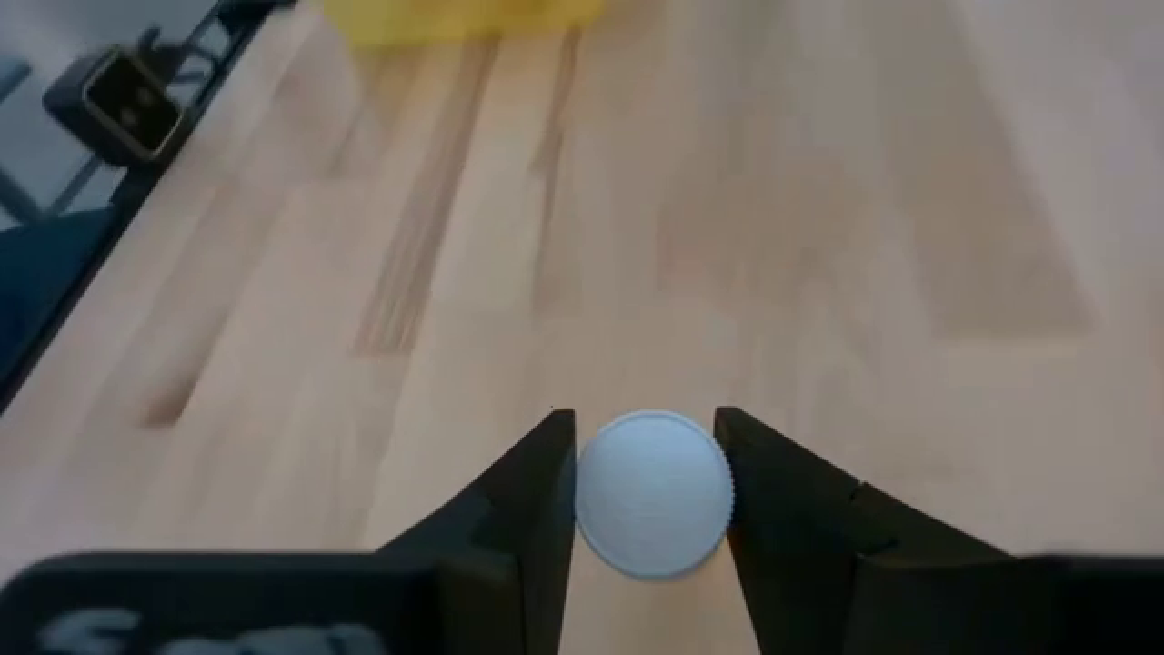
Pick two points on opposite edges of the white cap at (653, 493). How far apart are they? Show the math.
True span ≈ 2.5 cm
Edges: (653, 412), (653, 577)
Span in pixels = 577 - 412 = 165 px
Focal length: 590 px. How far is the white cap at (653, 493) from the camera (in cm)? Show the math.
Distance from the camera = focal length * true span / span in pixels = 590 * 2.5 / 165 = 8.9 cm
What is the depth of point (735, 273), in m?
0.219
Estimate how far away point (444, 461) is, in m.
0.199
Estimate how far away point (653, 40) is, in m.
0.309
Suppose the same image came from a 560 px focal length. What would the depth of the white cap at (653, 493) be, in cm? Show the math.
Distance from the camera = focal length * true span / span in pixels = 560 * 2.5 / 165 = 8.5 cm
